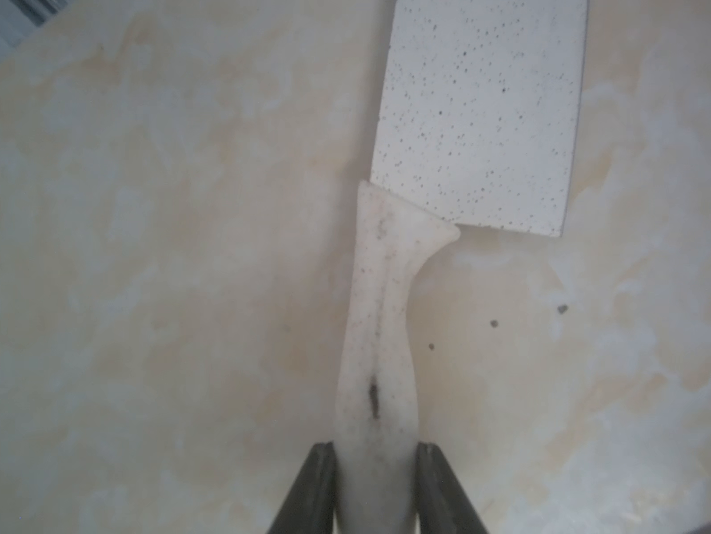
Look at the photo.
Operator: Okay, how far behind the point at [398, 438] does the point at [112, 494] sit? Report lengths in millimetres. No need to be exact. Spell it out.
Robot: forty-four millimetres
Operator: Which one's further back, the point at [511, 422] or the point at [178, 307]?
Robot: the point at [178, 307]
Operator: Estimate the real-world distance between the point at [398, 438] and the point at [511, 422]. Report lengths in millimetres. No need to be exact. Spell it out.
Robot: forty-eight millimetres
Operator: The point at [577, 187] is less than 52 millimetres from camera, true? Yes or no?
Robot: no
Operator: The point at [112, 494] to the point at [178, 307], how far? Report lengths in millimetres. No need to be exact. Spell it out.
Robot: seventy-four millimetres
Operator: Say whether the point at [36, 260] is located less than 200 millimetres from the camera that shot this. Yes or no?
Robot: yes
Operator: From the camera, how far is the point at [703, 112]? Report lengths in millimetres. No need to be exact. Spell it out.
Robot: ninety-five millimetres
